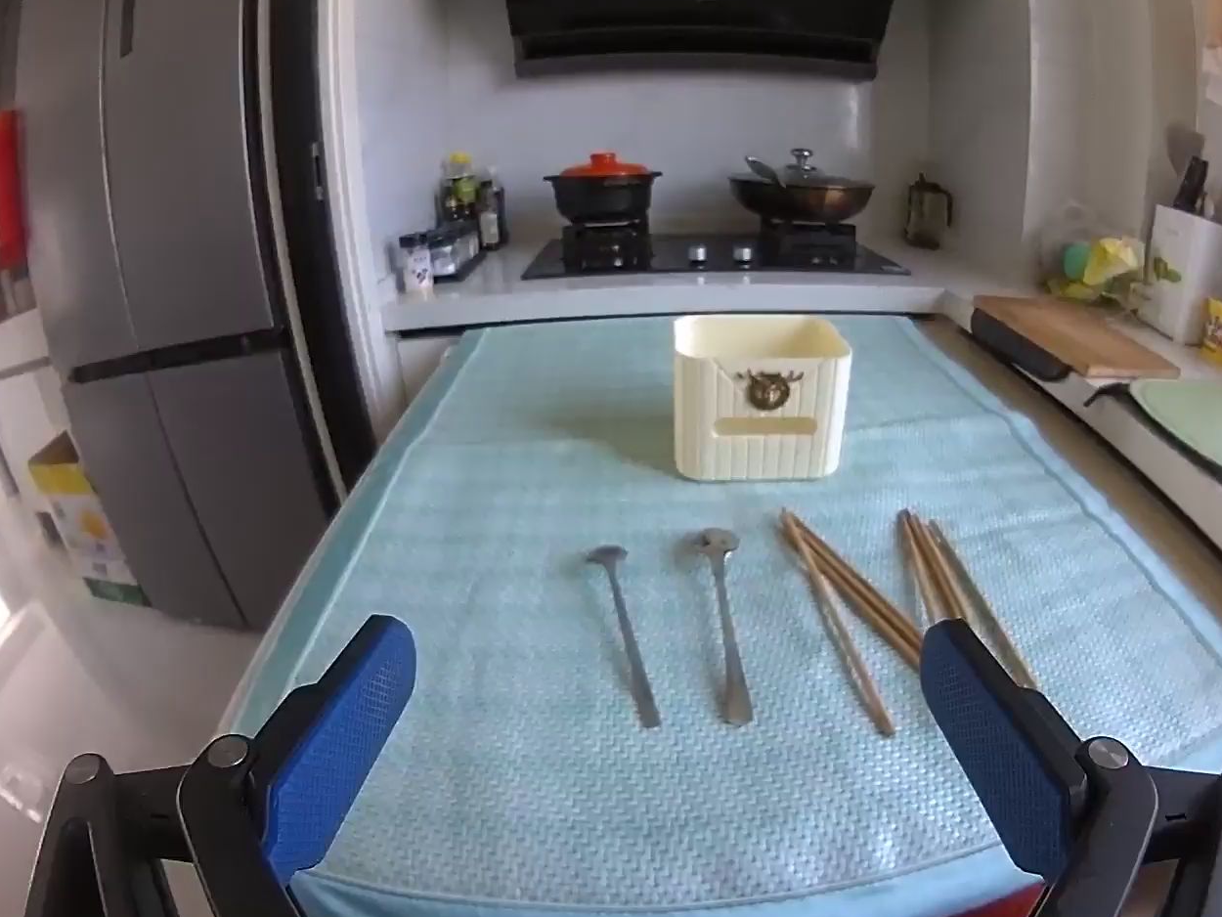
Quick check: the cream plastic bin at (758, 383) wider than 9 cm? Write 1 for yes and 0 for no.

1

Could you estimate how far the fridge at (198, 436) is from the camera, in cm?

100.6 cm from the camera.

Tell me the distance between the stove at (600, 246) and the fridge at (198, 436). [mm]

Around 958 mm.

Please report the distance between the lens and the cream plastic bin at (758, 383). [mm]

That's 517 mm.

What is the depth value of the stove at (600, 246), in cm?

It's 118.0 cm away.

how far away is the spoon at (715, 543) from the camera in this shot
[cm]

It's roughly 48.6 cm from the lens.

